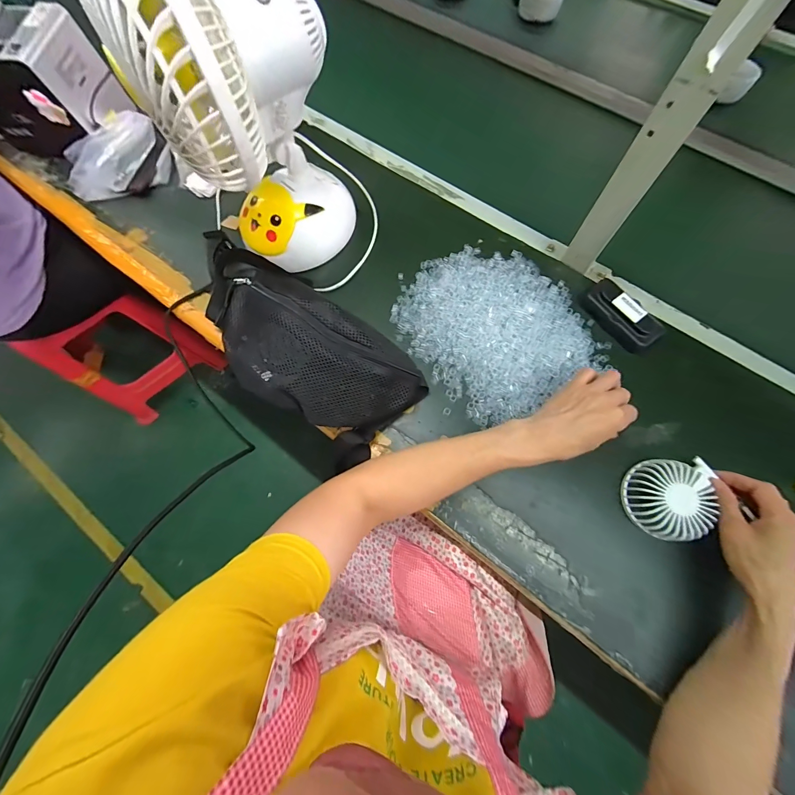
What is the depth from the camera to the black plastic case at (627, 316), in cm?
46.1
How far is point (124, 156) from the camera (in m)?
0.541
